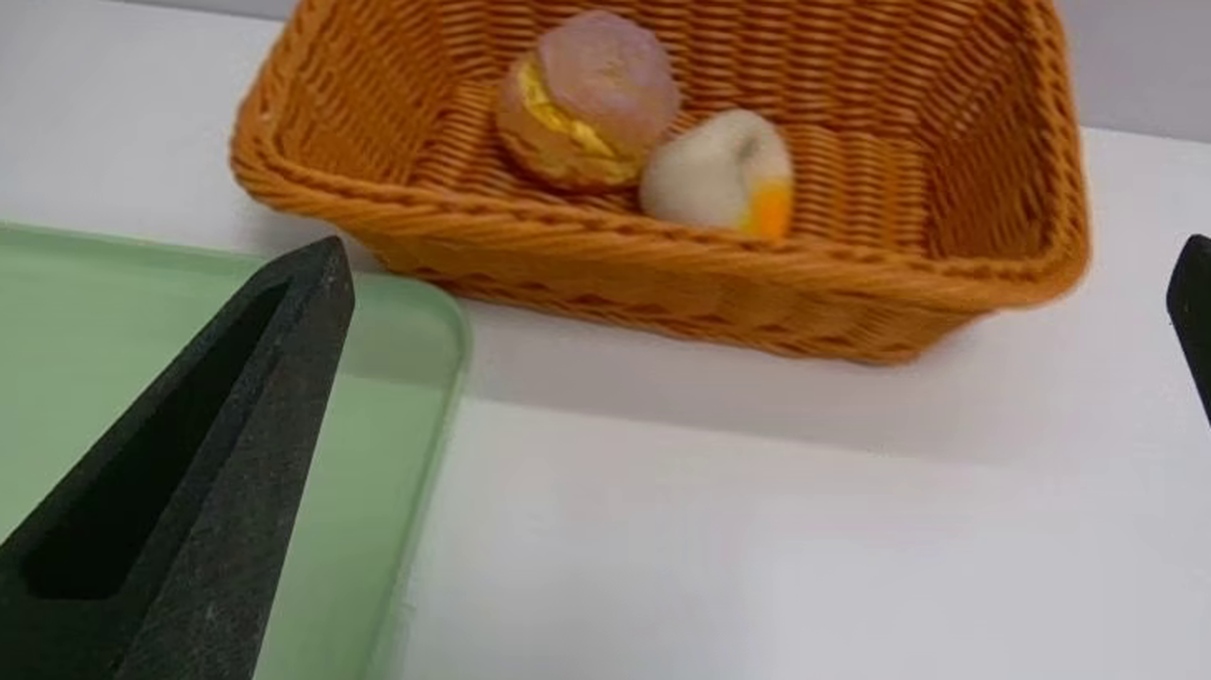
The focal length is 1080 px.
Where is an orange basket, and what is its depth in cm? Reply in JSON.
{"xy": [674, 271], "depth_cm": 34.8}
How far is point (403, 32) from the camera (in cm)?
46.5
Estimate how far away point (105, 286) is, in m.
0.429
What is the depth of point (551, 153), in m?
0.436
